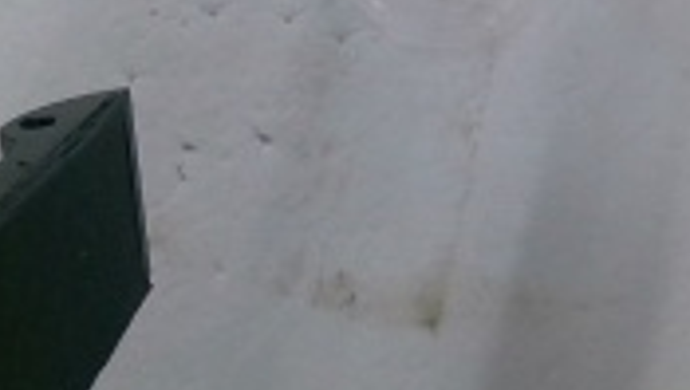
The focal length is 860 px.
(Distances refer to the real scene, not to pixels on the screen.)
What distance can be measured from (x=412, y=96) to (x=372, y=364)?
0.168 feet

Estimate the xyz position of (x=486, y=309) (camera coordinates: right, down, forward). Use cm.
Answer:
(2.6, 2.1, 15.8)

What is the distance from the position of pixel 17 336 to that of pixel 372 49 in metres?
0.107

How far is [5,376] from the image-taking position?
75 mm

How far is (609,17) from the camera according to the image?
170 mm

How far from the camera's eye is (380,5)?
0.563 ft

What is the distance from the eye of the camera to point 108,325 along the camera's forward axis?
0.309ft

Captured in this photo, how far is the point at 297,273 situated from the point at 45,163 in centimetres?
7.9

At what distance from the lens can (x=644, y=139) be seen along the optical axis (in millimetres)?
164

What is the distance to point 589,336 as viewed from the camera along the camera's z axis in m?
0.156

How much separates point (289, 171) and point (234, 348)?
0.111 ft

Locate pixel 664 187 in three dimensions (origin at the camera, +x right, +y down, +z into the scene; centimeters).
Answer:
(6.2, -0.2, 16.2)

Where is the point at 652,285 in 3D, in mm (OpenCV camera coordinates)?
(58, 17, 158)

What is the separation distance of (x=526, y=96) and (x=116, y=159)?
0.094 meters

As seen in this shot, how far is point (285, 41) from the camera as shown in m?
0.170

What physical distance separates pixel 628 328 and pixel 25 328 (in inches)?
4.44

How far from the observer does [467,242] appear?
0.526 ft

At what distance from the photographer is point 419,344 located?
156 mm
